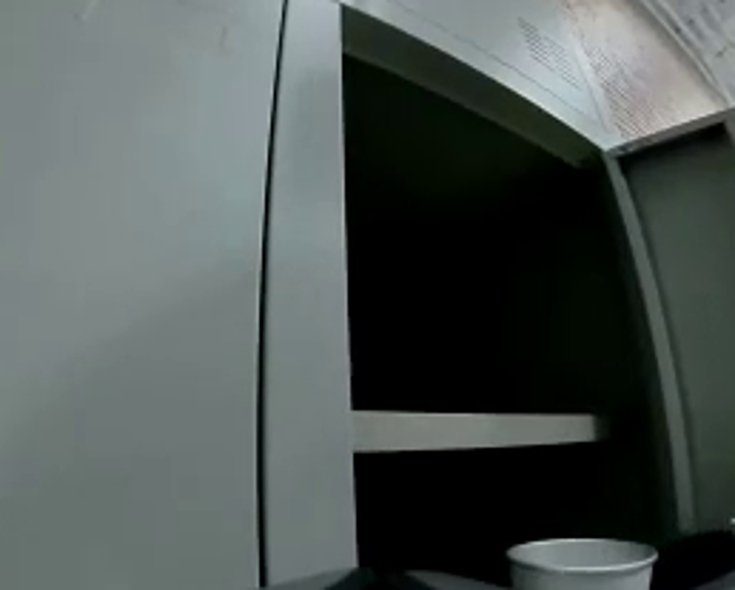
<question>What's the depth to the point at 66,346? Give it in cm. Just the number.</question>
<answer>9.9</answer>
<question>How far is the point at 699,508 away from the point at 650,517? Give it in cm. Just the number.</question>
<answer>3.7</answer>
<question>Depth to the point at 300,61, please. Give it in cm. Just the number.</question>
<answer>19.0</answer>
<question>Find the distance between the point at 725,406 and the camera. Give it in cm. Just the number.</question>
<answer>24.0</answer>
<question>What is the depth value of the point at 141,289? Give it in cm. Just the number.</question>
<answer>11.7</answer>
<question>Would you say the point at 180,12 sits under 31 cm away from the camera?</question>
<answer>Yes.</answer>
